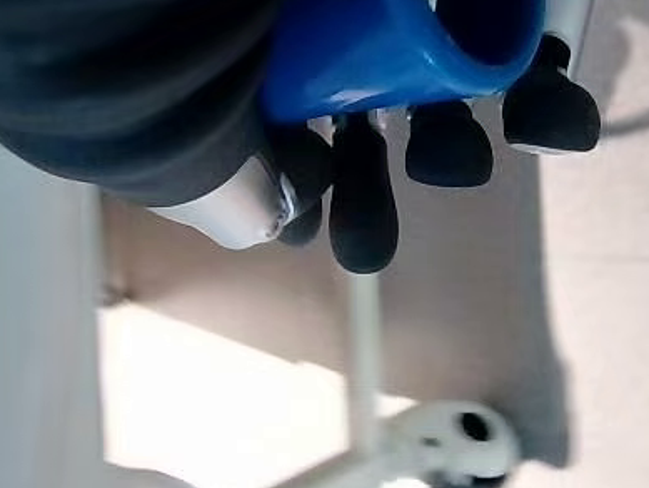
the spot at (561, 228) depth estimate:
54 cm
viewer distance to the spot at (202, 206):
10 cm
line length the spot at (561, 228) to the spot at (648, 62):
18 cm
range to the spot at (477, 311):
64 cm
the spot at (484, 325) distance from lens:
63 cm
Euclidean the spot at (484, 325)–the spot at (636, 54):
34 cm
